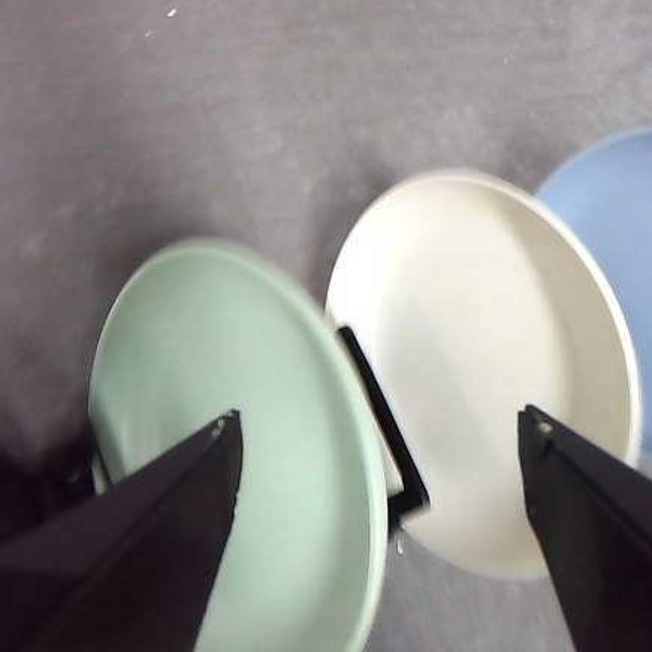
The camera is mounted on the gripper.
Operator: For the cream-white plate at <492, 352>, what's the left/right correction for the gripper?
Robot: 5.8 cm right
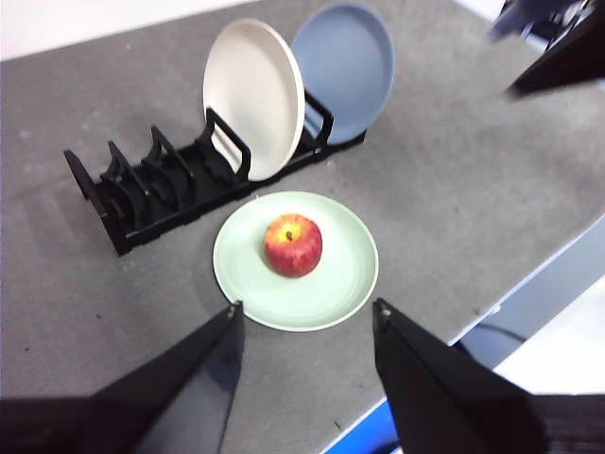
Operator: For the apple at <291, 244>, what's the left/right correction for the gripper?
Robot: 2.0 cm left
